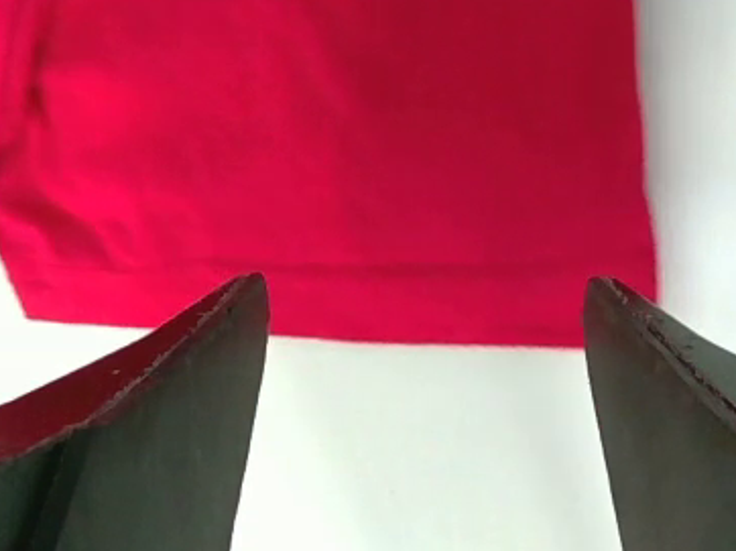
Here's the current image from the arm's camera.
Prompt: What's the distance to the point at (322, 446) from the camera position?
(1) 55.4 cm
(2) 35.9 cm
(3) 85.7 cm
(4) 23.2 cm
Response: 4

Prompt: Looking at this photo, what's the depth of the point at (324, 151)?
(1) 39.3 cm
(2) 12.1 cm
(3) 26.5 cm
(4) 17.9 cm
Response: 4

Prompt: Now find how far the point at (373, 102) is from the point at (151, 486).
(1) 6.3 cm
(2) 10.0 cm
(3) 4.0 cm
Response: 2

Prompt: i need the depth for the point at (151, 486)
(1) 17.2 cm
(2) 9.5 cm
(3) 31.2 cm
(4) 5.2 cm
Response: 2

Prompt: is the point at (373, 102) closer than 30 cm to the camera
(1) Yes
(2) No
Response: 1

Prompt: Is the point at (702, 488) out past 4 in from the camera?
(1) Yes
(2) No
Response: 2

